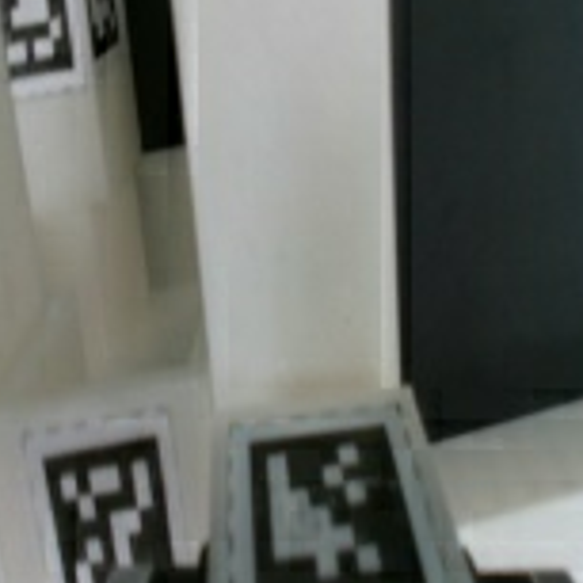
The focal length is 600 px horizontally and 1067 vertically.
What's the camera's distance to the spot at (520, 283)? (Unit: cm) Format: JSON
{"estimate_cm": 19.9}
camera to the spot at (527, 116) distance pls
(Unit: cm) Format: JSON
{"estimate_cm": 18.8}
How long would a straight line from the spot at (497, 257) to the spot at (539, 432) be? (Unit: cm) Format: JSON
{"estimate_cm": 3.6}
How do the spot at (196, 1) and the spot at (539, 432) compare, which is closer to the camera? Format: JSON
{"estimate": "spot at (196, 1)"}
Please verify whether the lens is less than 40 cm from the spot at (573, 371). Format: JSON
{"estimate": true}
